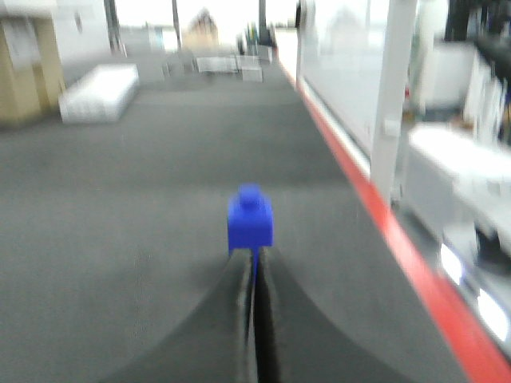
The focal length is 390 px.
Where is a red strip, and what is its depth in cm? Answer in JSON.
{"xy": [483, 363], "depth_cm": 31.8}
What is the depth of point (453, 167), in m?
1.668
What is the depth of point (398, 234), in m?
0.500
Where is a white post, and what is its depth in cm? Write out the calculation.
Location: (400, 21)
Edge pixels: (378, 98), (402, 101)
Size in pixels = √((402 − 378)² + (101 − 98)²) = 24 px
Real size ≈ 3.6 cm
Distance = focal length × real size / size in pixels = 390 × 3.6 / 24 = 58.5 cm
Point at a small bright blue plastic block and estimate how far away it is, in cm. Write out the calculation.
Location: (251, 215)
Edge pixels: (227, 227), (272, 227)
Size in pixels = 272 − 227 = 45 px
Real size ≈ 4.4 cm
Distance = focal length × real size / size in pixels = 390 × 4.4 / 45 = 38.1 cm
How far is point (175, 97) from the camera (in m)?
1.326
